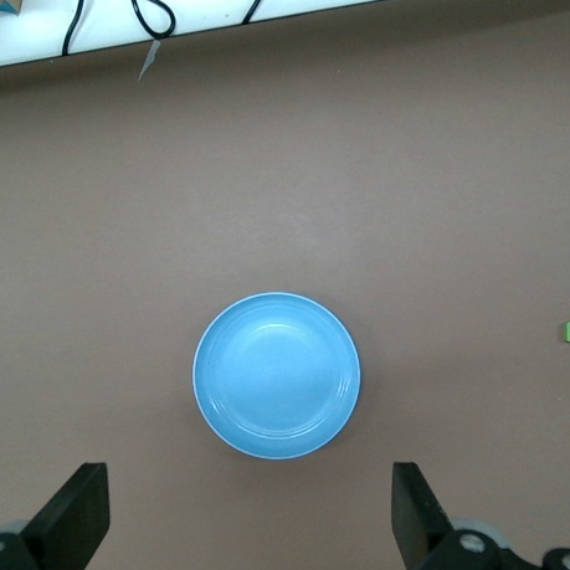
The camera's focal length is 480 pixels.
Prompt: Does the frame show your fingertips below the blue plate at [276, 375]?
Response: Yes.

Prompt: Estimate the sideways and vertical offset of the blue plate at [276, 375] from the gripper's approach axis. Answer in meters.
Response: Right by 0.003 metres; down by 0.076 metres.

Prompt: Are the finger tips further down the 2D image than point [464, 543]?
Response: No.

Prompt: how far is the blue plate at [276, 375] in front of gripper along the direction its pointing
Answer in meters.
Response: About 0.414 metres.

